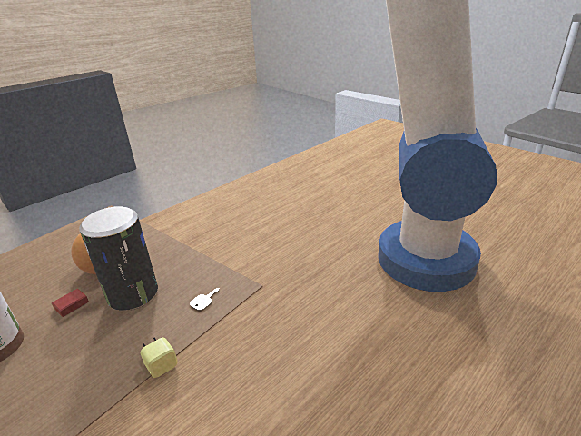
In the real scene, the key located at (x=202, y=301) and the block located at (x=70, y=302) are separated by 6.7 inches, point to point.
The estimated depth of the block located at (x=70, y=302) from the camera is 20.1 inches.
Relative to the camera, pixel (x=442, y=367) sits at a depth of 16.6 inches.
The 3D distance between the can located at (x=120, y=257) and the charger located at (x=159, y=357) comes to 5.1 inches.
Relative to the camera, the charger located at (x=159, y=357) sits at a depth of 16.3 inches.
